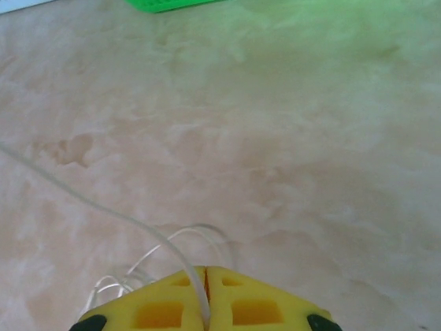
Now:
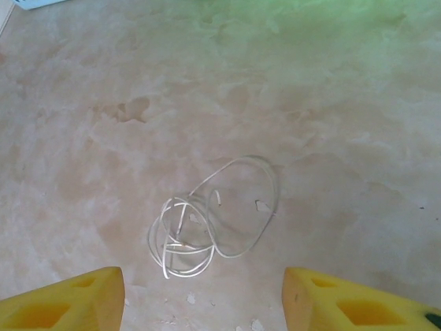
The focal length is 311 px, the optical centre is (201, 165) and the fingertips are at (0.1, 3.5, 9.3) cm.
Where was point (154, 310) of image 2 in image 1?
out of view
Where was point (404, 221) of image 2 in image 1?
out of view
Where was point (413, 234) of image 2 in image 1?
out of view
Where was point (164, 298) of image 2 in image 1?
out of view
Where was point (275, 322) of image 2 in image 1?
out of view
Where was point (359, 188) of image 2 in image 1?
[338, 287]
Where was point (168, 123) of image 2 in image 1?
[112, 171]
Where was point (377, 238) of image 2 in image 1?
out of view
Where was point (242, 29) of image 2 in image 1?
[200, 55]
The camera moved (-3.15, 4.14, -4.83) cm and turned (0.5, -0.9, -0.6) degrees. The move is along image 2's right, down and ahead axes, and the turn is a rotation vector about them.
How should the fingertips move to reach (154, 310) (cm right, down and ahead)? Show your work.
Match in image 1: out of view, so can't triangulate
Depth ≈ 21.6 cm
Right of the camera = (x − centre x) × depth ÷ focal length = (154 − 201) × 21.6 ÷ 311 = -3.3 cm
Down from the camera = (y − centre y) × depth ÷ focal length = (310 − 165) × 21.6 ÷ 311 = 10.1 cm
Offset = (right, down, depth) − fingertips = (-3.3, 10.1, 21.6) − (0.1, 3.5, 9.3) = (-3.4, 6.6, 12.3) cm
Is that point where the fingertips would close? no
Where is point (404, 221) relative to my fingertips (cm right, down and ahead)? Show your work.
Match in image 1: out of view, so can't triangulate
Depth ≈ 16.6 cm
Right of the camera ≈ 11.0 cm
Down from the camera ≈ 3.0 cm
Offset = (right, down, depth) − fingertips = (11.0, 3.0, 16.6) − (0.1, 3.5, 9.3) = (10.9, -0.5, 7.3) cm
Is that point where the fingertips would close? no
